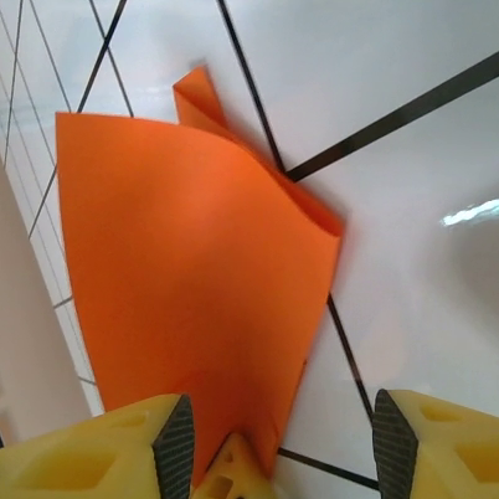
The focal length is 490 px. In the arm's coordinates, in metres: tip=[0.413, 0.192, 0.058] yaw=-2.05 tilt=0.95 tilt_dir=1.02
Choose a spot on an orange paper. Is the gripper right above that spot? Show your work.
Orange paper: pixel (202, 256)
Spot straight below the gripper: (435, 334)
Error right in the picture ≈ -0.087 m
Error up in the picture ≈ -0.007 m (as if seen from straight overhead; perspective puts the point's pixel above the landing spot)
Picture right, in the arm's axes = (cos(yaw), sin(yaw)) = (cos(-2.05), sin(-2.05)) = (-0.461, -0.887)
Picture up, in the arm's axes = (-sin(yaw), cos(yaw)) = (0.887, -0.461)
Move = error right × picture right + error up × picture up = -0.087 × (-0.461, -0.887) + (-0.007) × (0.887, -0.461) = (0.034, 0.080) m
Target = tip + move = (0.413, 0.192) + (0.034, 0.080) = (0.447, 0.272) m
Length of the move = √(0.034² + 0.080²) = 0.087 m
Lined up (within 0.02 m)? 0.087 ≥ 0.02, so no
